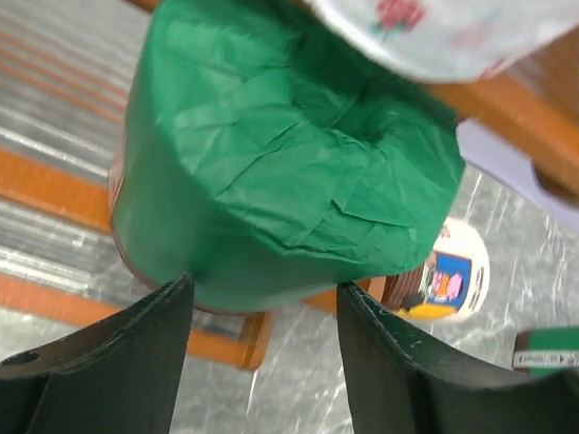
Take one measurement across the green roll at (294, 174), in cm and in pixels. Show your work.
True size ≈ 9.5 cm
Edges: (130, 98), (434, 239)
Size in the image = √((434 - 130)² + (239 - 98)²) = 335 px
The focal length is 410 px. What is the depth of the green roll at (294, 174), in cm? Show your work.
Distance = focal length × true size / size in the image = 410 × 9.5 / 335 = 11.6 cm
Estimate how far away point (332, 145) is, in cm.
11.0
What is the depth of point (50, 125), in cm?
33.4
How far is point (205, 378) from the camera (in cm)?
35.4
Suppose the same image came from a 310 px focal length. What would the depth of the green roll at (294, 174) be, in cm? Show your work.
Distance = focal length × true size / size in the image = 310 × 9.5 / 335 = 8.8 cm
